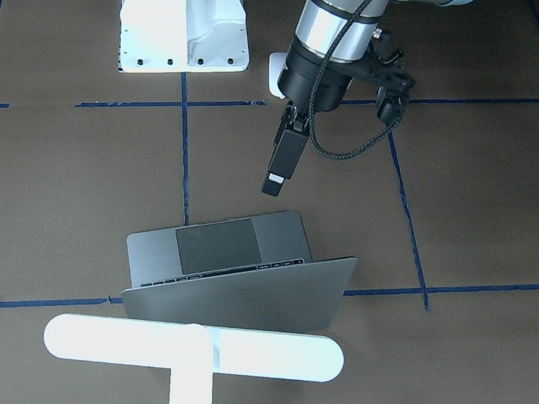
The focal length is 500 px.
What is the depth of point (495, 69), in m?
1.07
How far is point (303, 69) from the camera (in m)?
0.52
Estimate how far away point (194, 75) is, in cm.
102.8
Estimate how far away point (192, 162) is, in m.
0.94
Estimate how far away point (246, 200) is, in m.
0.92
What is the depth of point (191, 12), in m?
0.96
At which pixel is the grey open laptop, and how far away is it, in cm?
(257, 276), 64.1 cm
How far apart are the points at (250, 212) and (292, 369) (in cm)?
47.3
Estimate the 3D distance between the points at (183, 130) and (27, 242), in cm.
35.3
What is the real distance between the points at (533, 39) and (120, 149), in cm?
93.5
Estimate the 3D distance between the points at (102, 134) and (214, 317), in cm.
45.6
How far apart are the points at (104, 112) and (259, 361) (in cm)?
68.0
